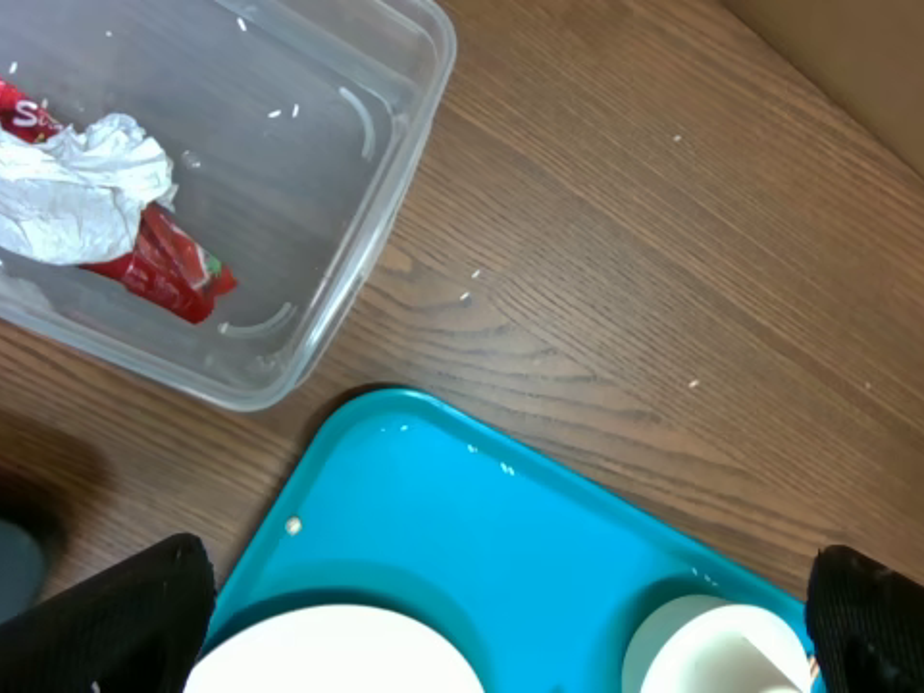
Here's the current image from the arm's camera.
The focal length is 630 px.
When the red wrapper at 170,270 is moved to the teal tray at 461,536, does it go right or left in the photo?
right
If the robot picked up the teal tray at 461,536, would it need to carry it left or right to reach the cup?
right
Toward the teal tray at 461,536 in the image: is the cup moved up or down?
up
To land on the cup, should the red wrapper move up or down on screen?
down
